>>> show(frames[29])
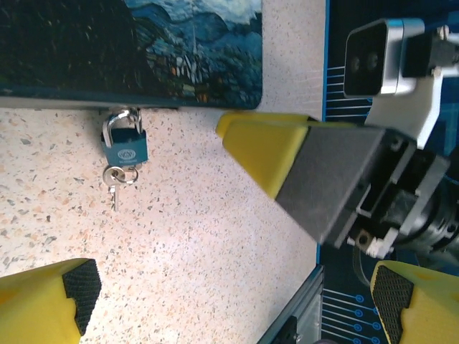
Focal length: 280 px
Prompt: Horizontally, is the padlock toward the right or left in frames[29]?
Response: Left.

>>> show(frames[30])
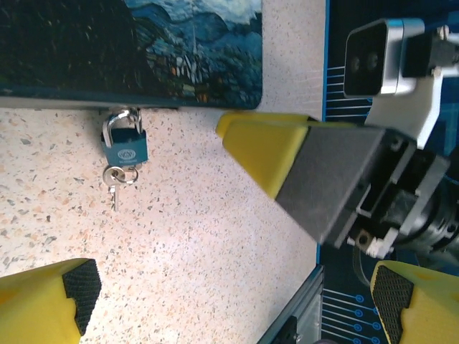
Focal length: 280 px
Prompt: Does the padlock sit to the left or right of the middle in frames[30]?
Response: Left.

